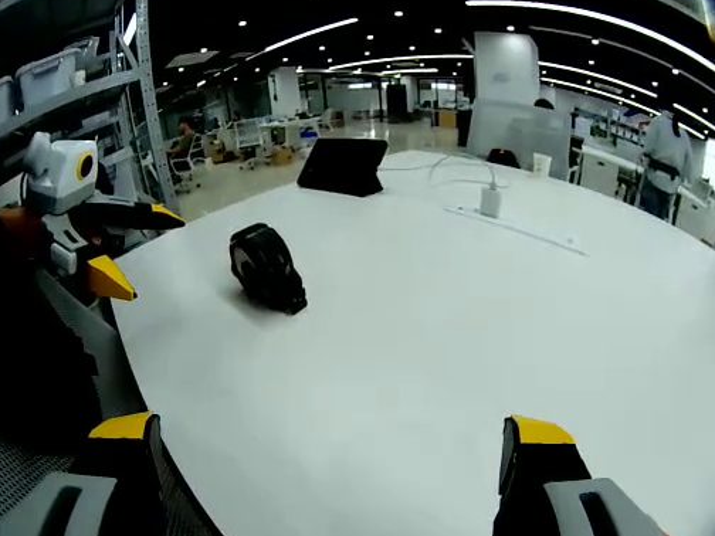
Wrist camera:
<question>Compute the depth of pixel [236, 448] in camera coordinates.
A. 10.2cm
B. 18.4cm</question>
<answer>B</answer>
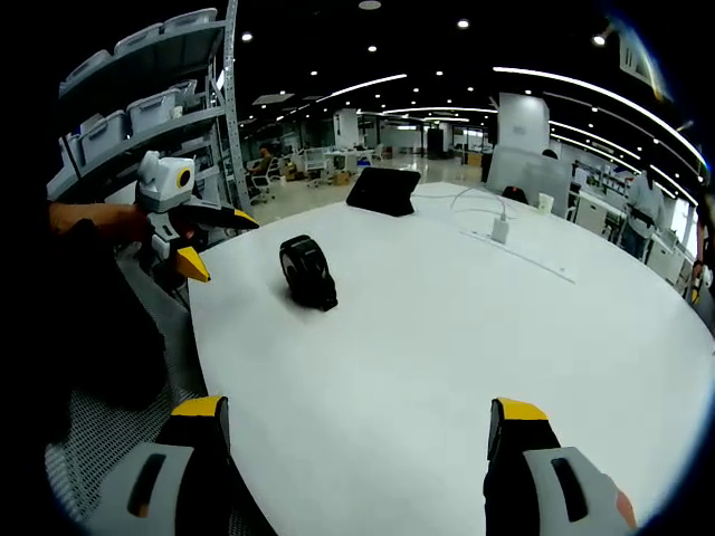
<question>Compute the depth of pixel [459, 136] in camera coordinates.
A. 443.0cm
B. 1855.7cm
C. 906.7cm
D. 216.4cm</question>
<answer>A</answer>
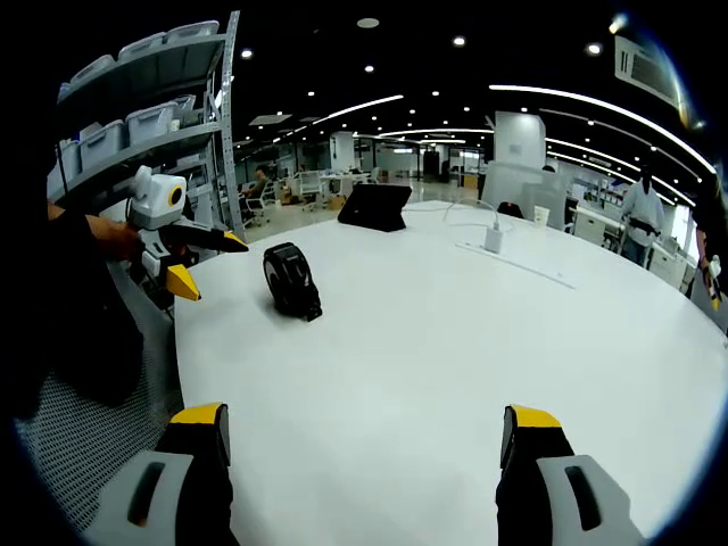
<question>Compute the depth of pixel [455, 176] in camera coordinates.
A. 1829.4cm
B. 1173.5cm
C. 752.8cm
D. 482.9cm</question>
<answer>D</answer>
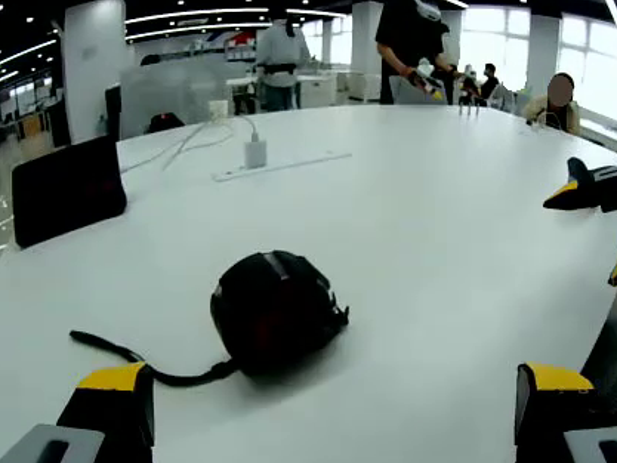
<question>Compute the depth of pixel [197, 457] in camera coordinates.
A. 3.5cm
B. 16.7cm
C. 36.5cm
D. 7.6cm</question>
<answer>B</answer>
